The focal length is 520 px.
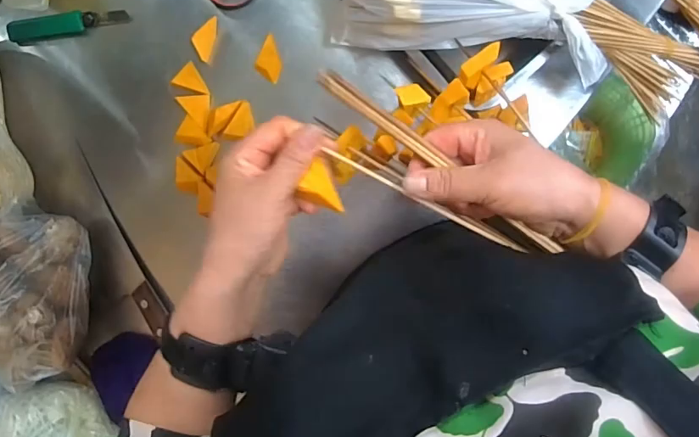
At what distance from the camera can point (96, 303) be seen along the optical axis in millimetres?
649

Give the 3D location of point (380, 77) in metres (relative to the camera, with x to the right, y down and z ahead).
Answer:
(0.036, -0.159, 0.572)

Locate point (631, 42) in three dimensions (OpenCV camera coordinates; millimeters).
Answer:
(291, -166, 451)

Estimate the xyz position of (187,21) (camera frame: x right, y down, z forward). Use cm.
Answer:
(-20.0, -23.4, 57.9)

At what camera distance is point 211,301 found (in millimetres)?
333

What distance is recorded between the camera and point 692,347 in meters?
0.20

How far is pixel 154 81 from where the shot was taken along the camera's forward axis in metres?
0.59

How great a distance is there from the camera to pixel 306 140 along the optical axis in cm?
34.3

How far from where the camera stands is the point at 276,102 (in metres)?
0.58

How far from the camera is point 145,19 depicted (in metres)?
0.59

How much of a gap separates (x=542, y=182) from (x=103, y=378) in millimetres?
537

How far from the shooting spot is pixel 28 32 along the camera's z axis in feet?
1.93

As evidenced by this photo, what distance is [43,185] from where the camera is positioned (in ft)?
2.02

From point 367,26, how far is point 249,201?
241mm
